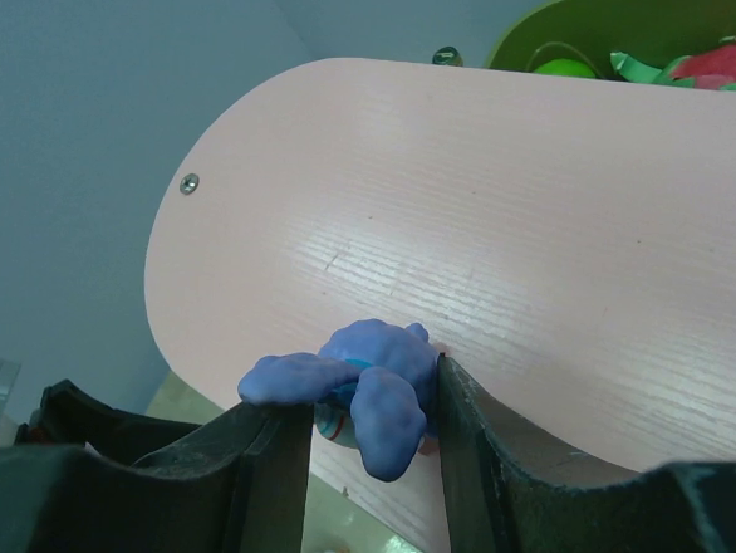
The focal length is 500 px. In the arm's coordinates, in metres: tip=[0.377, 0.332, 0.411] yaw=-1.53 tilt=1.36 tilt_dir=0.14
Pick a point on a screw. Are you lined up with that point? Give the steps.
Screw: at (189, 184)
Spot straight below the gripper: (375, 363)
Offset right in the image ≈ -0.125 m
Offset up in the image ≈ 0.128 m
Image right, in the arm's axes = (cos(yaw), sin(yaw)) = (cos(-1.53), sin(-1.53)) = (0.041, -0.999)
Image up, in the arm's axes = (-sin(yaw), cos(yaw)) = (0.999, 0.041)
Move = offset right · image right + offset up · image up = -0.125 · (0.041, -0.999) + 0.128 · (0.999, 0.041) = (0.123, 0.130) m
Target = tip + move = (0.377, 0.332) + (0.123, 0.130) = (0.500, 0.462) m
Length of the move = √(0.123² + 0.130²) = 0.179 m
Lined up (within 0.02 m)? 0.179 ≥ 0.02, so no
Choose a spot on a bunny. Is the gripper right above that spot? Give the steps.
Bunny: at (371, 372)
Spot straight below the gripper: (375, 363)
Offset right in the image ≈ 0.009 m
Offset up in the image ≈ -0.010 m
Image right, in the arm's axes = (cos(yaw), sin(yaw)) = (cos(-1.53), sin(-1.53)) = (0.041, -0.999)
Image up, in the arm's axes = (-sin(yaw), cos(yaw)) = (0.999, 0.041)
Move = offset right · image right + offset up · image up = 0.009 · (0.041, -0.999) + (-0.010) · (0.999, 0.041) = (-0.010, -0.009) m
Target = tip + move = (0.377, 0.332) + (-0.010, -0.009) = (0.367, 0.323) m
Length of the move = √((-0.010)² + (-0.009)²) = 0.013 m
Lined up (within 0.02 m)? 0.013 < 0.02, so yes
